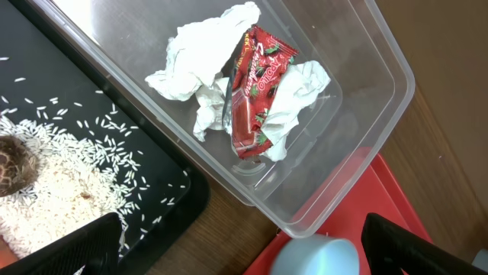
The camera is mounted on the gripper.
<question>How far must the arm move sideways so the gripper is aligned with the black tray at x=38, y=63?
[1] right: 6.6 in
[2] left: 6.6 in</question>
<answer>2</answer>
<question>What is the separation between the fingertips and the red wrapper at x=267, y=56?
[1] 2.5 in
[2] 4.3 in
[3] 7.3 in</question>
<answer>3</answer>
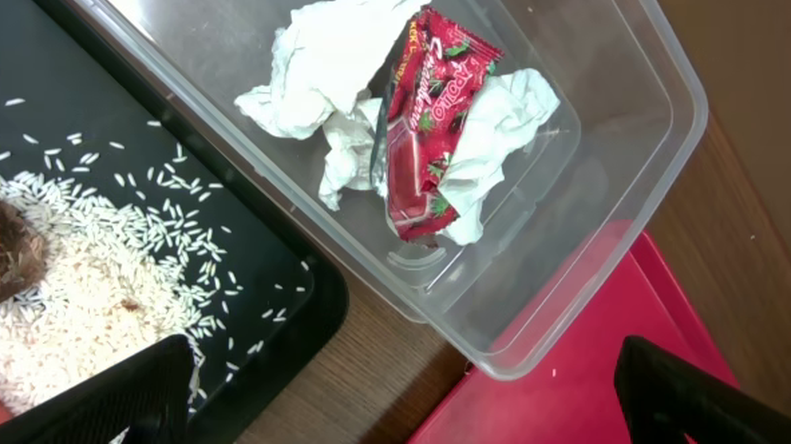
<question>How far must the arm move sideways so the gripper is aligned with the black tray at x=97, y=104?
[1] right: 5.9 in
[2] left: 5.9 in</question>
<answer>2</answer>
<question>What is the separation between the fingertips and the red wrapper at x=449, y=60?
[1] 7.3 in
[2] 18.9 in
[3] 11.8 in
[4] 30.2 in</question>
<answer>1</answer>
